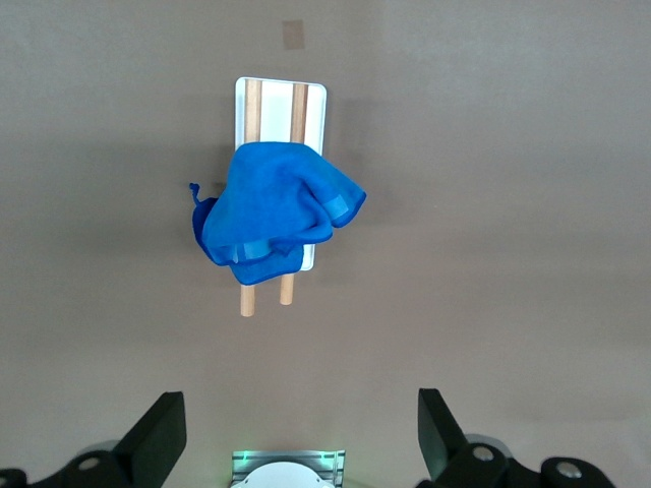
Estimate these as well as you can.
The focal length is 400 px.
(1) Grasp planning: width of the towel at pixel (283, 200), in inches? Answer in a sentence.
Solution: The span of the towel at pixel (283, 200) from edge to edge is 4.0 inches.
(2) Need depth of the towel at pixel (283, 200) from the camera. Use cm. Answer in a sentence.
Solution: The camera is separated from the towel at pixel (283, 200) by 35.8 centimeters.
